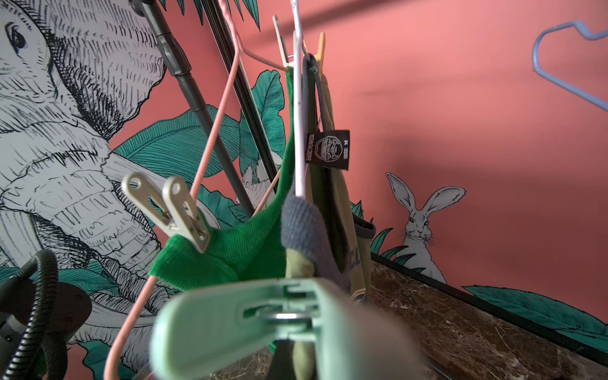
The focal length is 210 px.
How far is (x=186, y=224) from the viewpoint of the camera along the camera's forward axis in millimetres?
128

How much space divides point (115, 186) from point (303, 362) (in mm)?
638

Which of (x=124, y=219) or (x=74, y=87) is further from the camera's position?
(x=124, y=219)

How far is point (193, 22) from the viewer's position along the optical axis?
0.565 meters

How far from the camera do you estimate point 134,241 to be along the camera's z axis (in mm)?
566

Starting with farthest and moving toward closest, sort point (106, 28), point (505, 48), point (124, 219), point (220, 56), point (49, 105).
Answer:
point (220, 56) → point (124, 219) → point (106, 28) → point (49, 105) → point (505, 48)

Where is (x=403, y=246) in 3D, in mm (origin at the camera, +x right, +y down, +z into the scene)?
(299, 139, 622)

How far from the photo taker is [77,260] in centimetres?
49.3

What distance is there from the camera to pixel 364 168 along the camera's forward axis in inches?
22.39

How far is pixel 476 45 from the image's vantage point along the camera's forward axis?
1.055ft

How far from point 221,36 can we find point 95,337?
0.825m

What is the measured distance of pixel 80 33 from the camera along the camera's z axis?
0.423 metres

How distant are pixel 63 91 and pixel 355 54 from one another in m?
0.588

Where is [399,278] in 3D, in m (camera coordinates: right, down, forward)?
(0.282, 0.223, 0.610)

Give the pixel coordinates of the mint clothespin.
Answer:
(231, 328)

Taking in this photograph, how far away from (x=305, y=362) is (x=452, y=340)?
1.915 ft

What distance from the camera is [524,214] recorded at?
391 mm

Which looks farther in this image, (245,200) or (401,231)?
(401,231)
